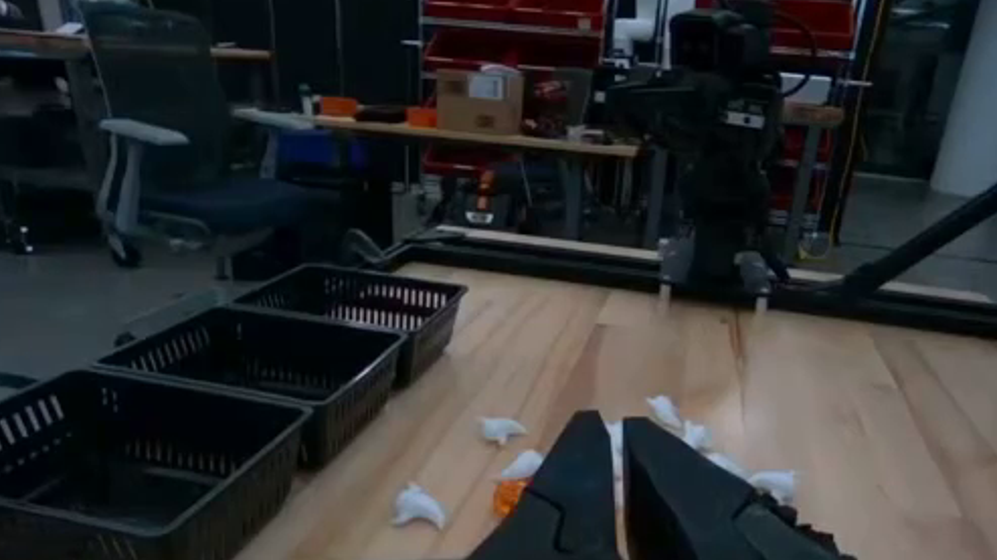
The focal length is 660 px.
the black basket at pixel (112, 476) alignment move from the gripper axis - left 27.9 centimetres, then down 14.3 centimetres
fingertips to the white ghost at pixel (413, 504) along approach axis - 20.4 centimetres
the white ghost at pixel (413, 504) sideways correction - left 10.4 centimetres
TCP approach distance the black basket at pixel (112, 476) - 22.0 centimetres
